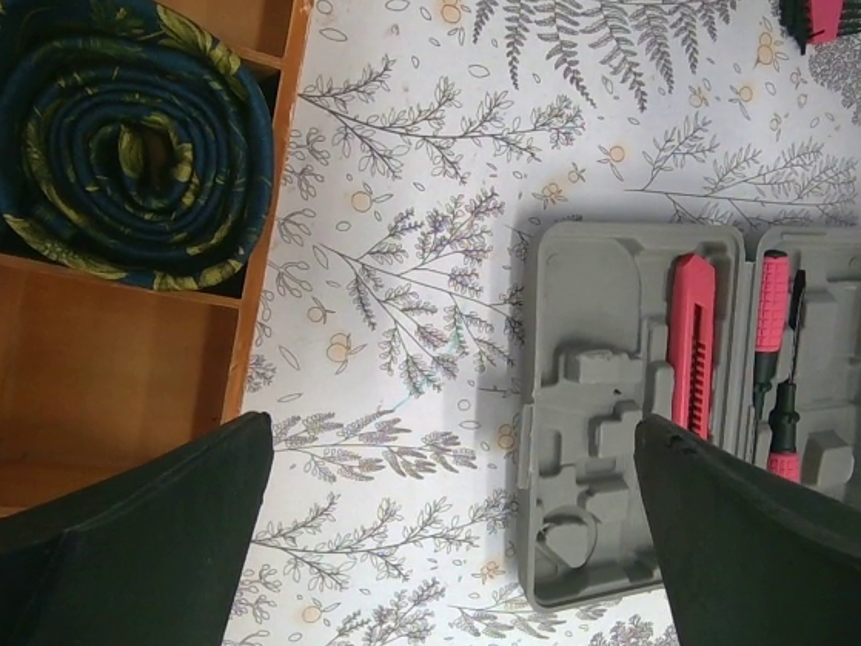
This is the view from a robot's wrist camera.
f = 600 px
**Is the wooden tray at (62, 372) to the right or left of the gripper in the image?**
Left.

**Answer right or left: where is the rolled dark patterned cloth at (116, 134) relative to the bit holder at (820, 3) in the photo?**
Left.

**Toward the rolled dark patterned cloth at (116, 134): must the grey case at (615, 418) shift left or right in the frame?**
Left.

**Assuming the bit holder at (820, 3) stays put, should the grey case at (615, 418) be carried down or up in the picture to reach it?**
Up.

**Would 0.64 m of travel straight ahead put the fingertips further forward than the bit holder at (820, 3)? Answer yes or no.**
Yes.

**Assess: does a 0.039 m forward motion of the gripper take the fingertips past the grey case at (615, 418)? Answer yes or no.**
No.

